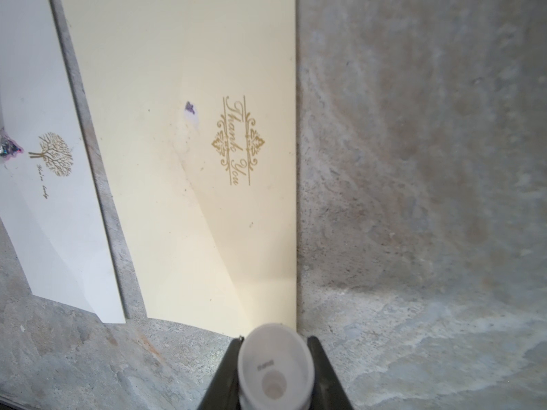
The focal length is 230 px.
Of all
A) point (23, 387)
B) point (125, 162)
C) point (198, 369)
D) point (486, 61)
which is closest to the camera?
point (486, 61)

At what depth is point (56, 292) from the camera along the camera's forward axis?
191 millimetres

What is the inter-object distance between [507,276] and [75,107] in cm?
22.7

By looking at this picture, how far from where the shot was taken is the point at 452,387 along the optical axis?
0.361ft

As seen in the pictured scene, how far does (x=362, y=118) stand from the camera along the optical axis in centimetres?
9.4

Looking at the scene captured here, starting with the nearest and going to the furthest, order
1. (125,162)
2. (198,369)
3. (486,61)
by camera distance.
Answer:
(486,61) → (125,162) → (198,369)

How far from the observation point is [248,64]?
9.8 cm

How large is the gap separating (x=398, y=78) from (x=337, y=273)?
0.080 m

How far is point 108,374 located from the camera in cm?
20.5

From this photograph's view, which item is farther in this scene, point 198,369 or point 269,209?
point 198,369

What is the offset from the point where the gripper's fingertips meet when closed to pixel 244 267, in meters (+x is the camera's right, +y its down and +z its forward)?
(-0.013, -0.024, 0.033)

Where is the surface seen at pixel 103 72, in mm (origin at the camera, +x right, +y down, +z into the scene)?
(-86, -62, 119)

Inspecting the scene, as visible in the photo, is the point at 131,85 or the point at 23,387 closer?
the point at 131,85

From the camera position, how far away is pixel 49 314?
207 millimetres

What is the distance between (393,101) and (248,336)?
96 millimetres

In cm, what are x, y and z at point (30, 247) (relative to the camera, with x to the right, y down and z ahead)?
(-20.2, 3.3, 18.5)

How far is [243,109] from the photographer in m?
0.103

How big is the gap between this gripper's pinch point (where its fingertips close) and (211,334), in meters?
0.076

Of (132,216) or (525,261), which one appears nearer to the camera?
(525,261)

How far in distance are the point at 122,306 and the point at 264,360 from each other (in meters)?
0.151

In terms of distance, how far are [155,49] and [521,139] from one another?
0.147 metres

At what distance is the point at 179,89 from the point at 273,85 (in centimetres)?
4.5

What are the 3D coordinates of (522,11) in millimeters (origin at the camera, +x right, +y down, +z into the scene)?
(75, -54, 75)

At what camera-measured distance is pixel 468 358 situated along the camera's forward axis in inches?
4.11

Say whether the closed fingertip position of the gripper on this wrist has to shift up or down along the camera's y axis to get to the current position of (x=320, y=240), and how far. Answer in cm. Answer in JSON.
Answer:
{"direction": "up", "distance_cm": 4.0}

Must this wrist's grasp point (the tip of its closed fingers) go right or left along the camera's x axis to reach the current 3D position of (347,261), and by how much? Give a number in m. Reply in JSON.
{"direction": "right", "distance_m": 0.038}

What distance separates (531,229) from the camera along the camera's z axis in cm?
8.6
